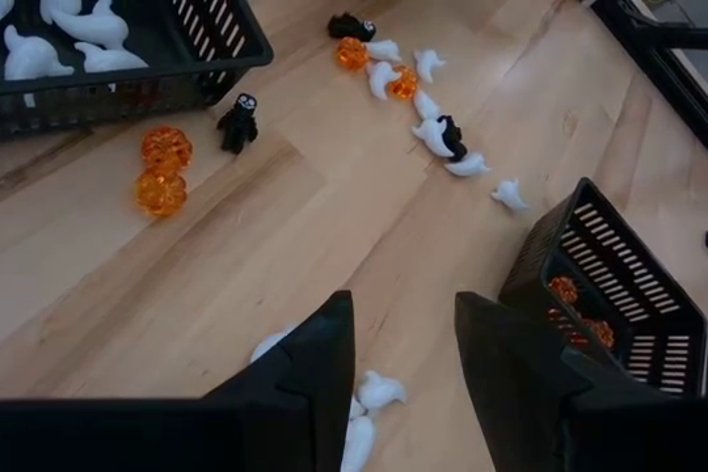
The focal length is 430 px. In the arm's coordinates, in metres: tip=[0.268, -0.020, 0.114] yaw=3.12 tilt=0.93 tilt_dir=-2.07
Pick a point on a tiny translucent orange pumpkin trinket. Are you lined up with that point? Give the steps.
Tiny translucent orange pumpkin trinket: at (352, 51)
Spot straight below the gripper: (263, 371)
Offset right in the picture ≈ 0.032 m
Offset up in the picture ≈ 0.216 m
Picture right, in the arm's axes = (cos(yaw), sin(yaw)) = (cos(3.12), sin(3.12)) = (-1.000, 0.022)
Picture up, in the arm's axes = (-sin(yaw), cos(yaw)) = (-0.022, -1.000)
Move = offset right × picture right + offset up × picture up = 0.032 × (-1.000, 0.022) + 0.216 × (-0.022, -1.000) = (-0.037, -0.215) m
New position = tip + move = (0.268, -0.020) + (-0.037, -0.215) = (0.231, -0.235) m
Distance to move = √((-0.037)² + (-0.215)²) = 0.218 m
Lined up (within 0.02 m)? 0.218 ≥ 0.02, so no
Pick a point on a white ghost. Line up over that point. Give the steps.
White ghost: at (506, 194)
Spot straight below the gripper: (263, 371)
Offset right in the picture ≈ 0.170 m
Offset up in the picture ≈ 0.142 m
Picture right, in the arm's axes = (cos(yaw), sin(yaw)) = (cos(3.12), sin(3.12)) = (-1.000, 0.022)
Picture up, in the arm's axes = (-sin(yaw), cos(yaw)) = (-0.022, -1.000)
Move = offset right × picture right + offset up × picture up = 0.170 × (-1.000, 0.022) + 0.142 × (-0.022, -1.000) = (-0.173, -0.138) m
New position = tip + move = (0.268, -0.020) + (-0.173, -0.138) = (0.095, -0.158) m
Distance to move = √((-0.173)² + (-0.138)²) = 0.221 m
Lined up before the move (within 0.02 m)? 0.221 ≥ 0.02, so no
